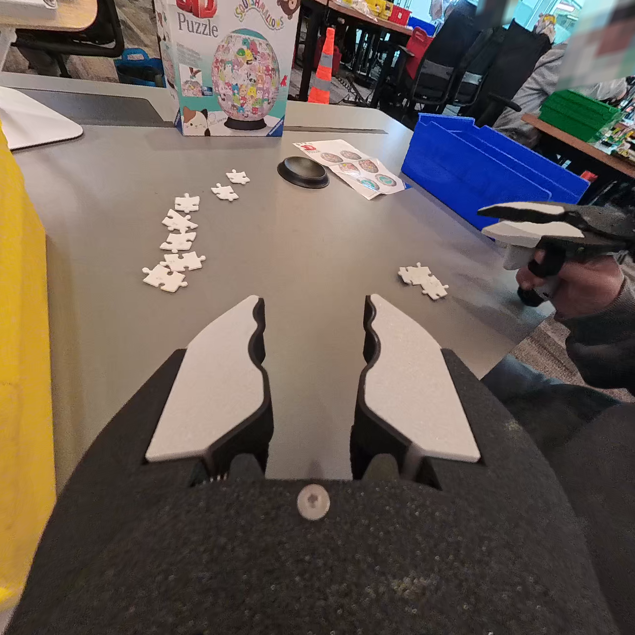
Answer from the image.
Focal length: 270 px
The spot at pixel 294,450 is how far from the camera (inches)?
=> 7.6 inches
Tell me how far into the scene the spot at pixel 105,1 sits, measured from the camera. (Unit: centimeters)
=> 115.4 centimeters
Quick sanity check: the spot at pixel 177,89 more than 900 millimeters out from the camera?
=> no
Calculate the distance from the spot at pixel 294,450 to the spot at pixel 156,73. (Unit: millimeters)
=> 2336 millimeters
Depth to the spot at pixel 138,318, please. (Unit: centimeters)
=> 22.6 centimeters
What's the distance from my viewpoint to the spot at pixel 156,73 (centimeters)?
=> 162.2 centimeters
